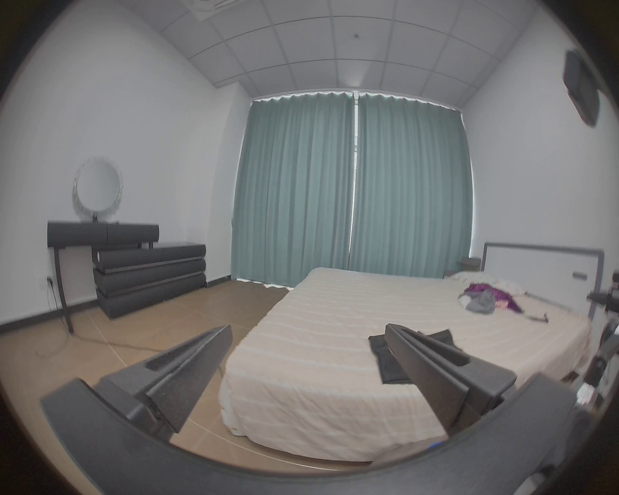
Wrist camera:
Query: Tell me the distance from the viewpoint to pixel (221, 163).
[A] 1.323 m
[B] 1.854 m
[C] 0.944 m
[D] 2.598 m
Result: [B] 1.854 m
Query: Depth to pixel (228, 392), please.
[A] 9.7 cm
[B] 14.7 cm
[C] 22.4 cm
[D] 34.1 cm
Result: [D] 34.1 cm
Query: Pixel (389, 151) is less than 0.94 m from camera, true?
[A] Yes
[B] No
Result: [B] No
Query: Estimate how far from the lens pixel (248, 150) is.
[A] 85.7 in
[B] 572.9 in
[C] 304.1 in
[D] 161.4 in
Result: [A] 85.7 in
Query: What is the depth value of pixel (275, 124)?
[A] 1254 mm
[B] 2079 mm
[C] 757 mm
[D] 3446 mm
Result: [B] 2079 mm
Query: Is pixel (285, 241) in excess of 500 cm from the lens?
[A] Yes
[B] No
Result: [B] No
